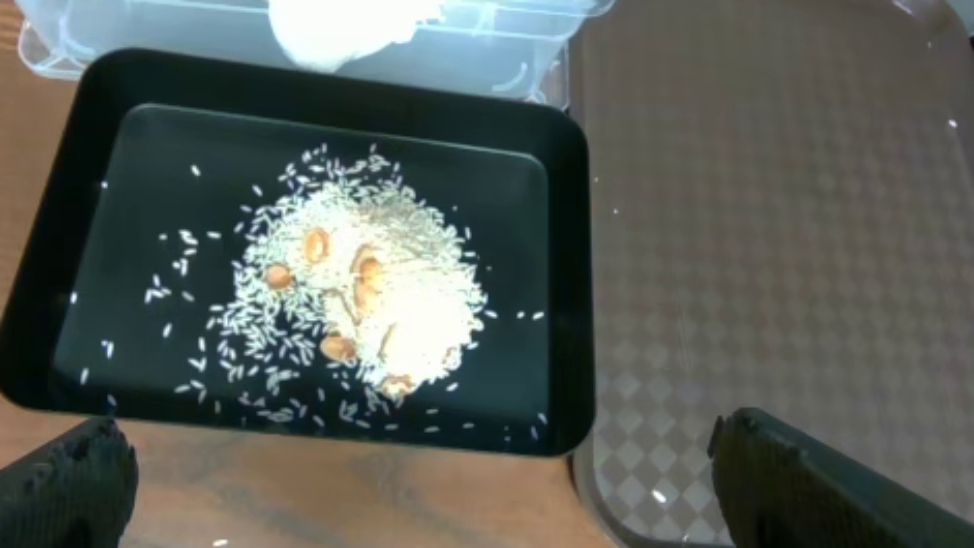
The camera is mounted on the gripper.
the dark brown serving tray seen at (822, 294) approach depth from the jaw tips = 26.2 centimeters
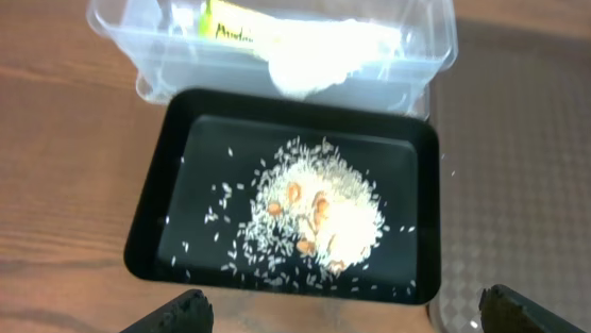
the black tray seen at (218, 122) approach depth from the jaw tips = 29.0 centimeters
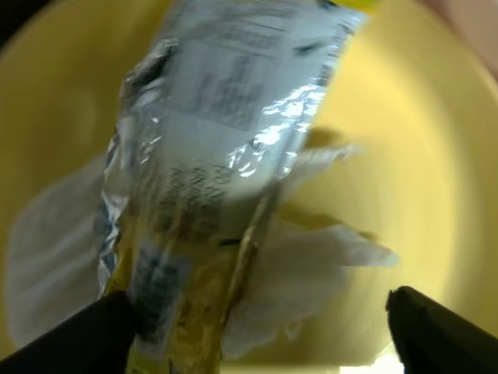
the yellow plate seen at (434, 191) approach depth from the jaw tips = 3.2 centimeters
